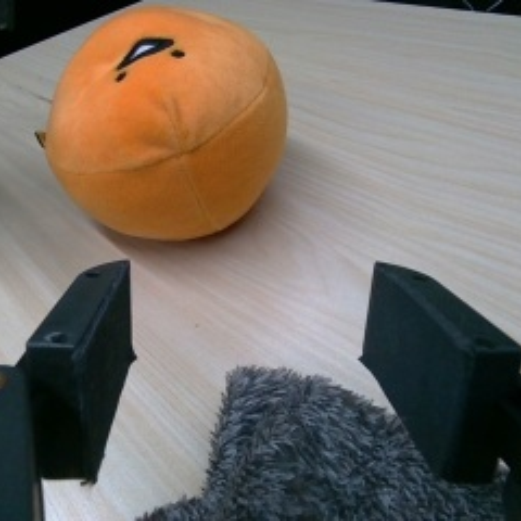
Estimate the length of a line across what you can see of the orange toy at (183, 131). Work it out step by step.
Actual size: about 11.1 cm
Edge pixels: (65, 72), (271, 175)
Size in pixels = sqrt((271 - 65)^2 + (175 - 72)^2) = 230 px
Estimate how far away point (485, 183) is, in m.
0.257
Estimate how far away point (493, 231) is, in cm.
23.1
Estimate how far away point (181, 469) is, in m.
0.170
